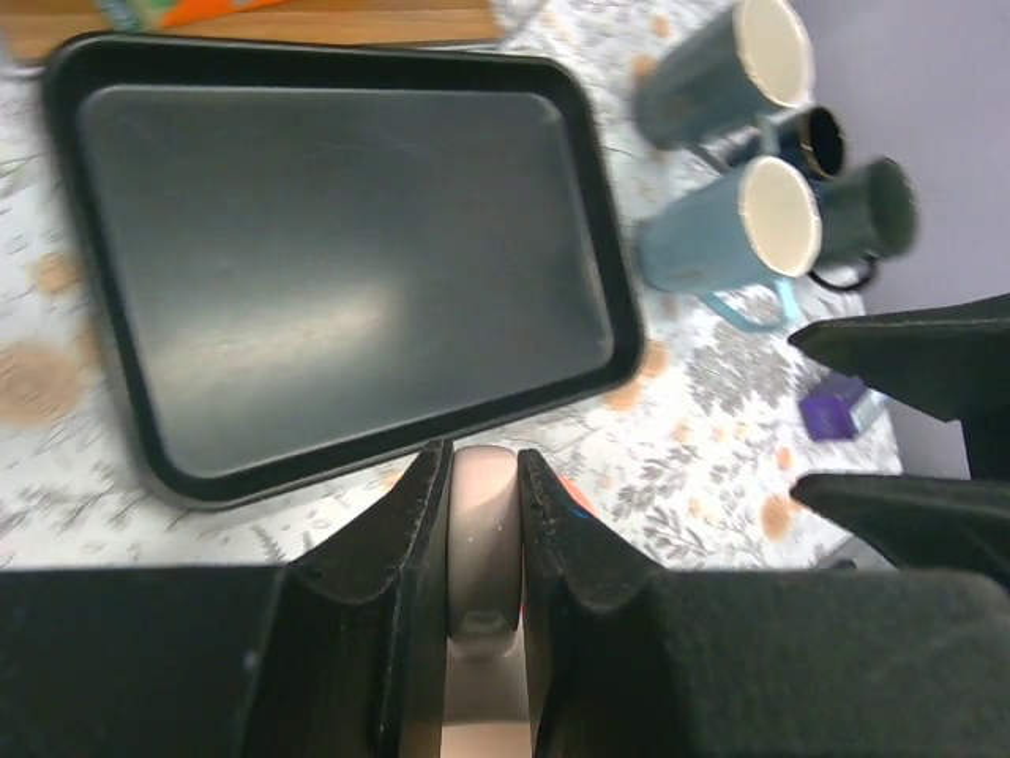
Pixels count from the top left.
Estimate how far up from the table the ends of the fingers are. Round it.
~0.23 m
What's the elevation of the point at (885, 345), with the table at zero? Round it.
~0.26 m
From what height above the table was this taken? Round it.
~0.36 m
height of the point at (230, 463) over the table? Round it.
~0.00 m
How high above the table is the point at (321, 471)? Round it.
~0.02 m
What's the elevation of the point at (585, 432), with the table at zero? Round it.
~0.00 m
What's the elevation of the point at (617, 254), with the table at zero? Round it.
~0.02 m
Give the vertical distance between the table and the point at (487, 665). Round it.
~0.25 m
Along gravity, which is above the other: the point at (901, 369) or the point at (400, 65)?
the point at (901, 369)
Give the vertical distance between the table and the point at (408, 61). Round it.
~0.02 m
